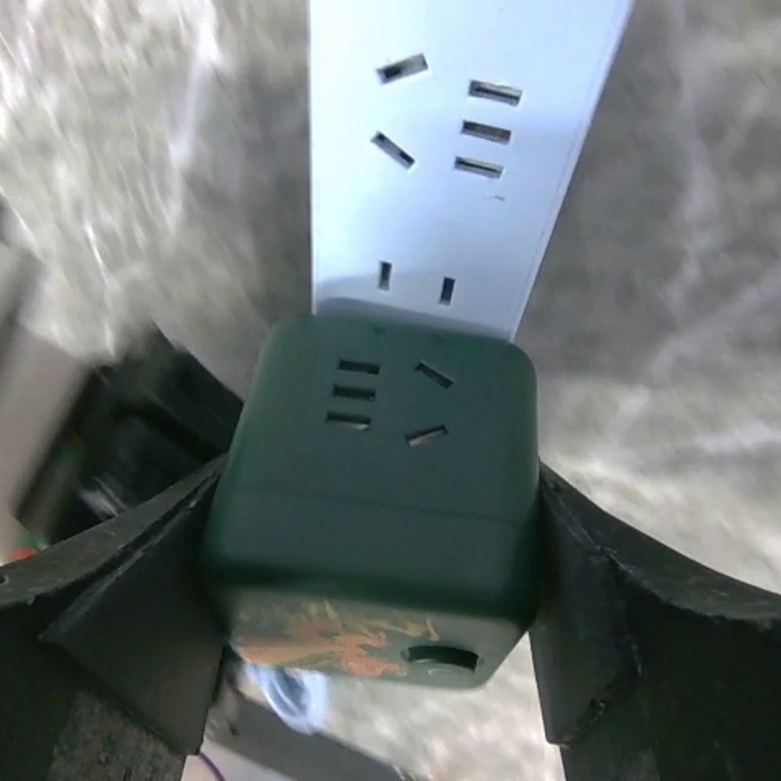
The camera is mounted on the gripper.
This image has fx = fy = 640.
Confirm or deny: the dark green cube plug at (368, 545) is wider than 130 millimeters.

no

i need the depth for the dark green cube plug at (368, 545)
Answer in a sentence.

The distance from the camera to the dark green cube plug at (368, 545) is 104 millimeters.

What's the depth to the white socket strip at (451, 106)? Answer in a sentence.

The estimated depth of the white socket strip at (451, 106) from the camera is 91 millimeters.

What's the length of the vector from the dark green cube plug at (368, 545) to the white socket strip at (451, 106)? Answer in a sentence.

The vector from the dark green cube plug at (368, 545) to the white socket strip at (451, 106) has a length of 68 millimeters.

